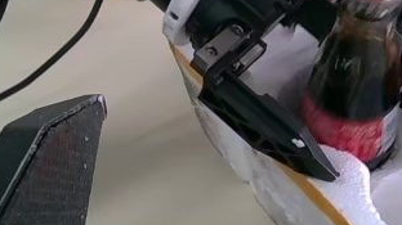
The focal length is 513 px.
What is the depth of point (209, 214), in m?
0.353
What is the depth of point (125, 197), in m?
0.374
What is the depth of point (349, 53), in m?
0.254
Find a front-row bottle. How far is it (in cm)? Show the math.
Position in the image: (357, 66)
Endpoints: (317, 57), (400, 67)
Size in the image = √((400 - 317)² + (67 - 57)²) = 84 px
Real size ≈ 4.4 cm
Distance from the camera = focal length · real size / size in the image = 513 · 4.4 / 84 = 26.9 cm
